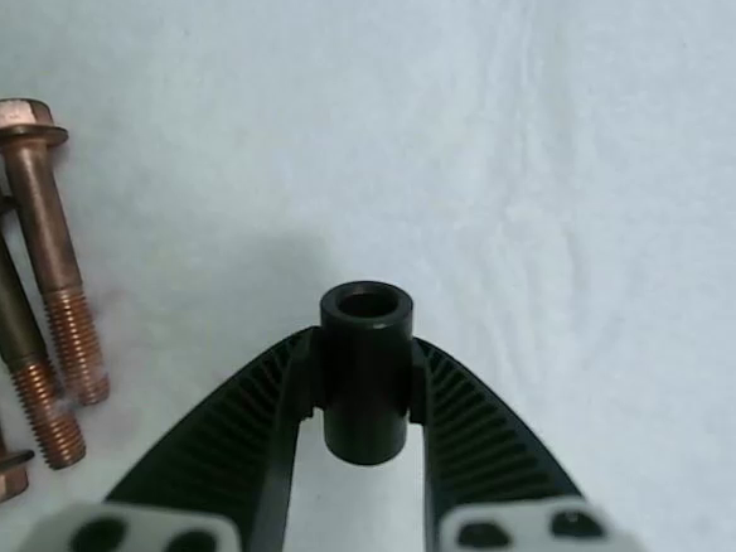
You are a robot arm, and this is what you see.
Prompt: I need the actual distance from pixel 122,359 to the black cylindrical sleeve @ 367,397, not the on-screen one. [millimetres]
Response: 70 mm

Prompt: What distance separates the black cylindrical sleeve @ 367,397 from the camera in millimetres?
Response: 124 mm

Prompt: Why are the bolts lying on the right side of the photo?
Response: The bolts are on the left side of the photo, not the right.

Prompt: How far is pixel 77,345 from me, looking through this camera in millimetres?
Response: 144 mm

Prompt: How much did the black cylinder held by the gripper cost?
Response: Can't tell from the photo

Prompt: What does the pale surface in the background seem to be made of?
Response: White cloth or a similar soft sheet

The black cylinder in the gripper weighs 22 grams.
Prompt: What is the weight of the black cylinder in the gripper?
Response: 22 grams

